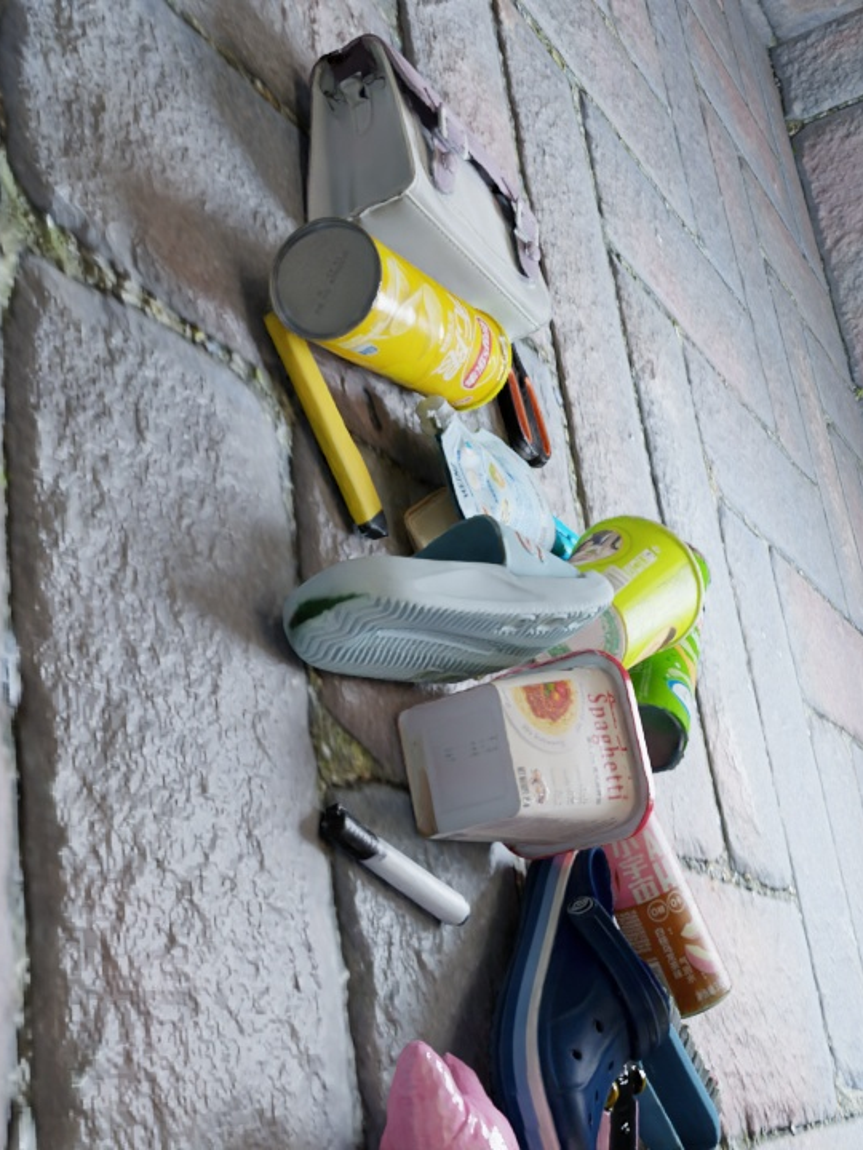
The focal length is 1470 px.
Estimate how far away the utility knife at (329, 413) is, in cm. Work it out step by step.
Opposite edges: (275, 314), (377, 539)
Actual span across the view ≈ 14.3 cm
Span in the image = √((377 - 275)² + (539 - 314)²) = 247 px
Distance from the camera = focal length × actual span / span in the image = 1470 × 14.3 / 247 = 85.1 cm
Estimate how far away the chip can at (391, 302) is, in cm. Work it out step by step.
Opposite edges: (280, 248), (497, 394)
Actual span across the view ≈ 16.0 cm
Span in the image = √((497 - 280)² + (394 - 248)²) = 262 px
Distance from the camera = focal length × actual span / span in the image = 1470 × 16.0 / 262 = 89.8 cm
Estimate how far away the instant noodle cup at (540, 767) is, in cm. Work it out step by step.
Opposite edges: (408, 787), (643, 738)
Actual span across the view ≈ 14.0 cm
Span in the image = √((643 - 408)² + (787 - 738)²) = 240 px
Distance from the camera = focal length × actual span / span in the image = 1470 × 14.0 / 240 = 85.8 cm
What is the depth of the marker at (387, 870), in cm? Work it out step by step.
Opposite edges: (320, 813), (465, 922)
Actual span across the view ≈ 9.6 cm
Span in the image = √((465 - 320)² + (922 - 813)²) = 181 px
Distance from the camera = focal length × actual span / span in the image = 1470 × 9.6 / 181 = 78.0 cm
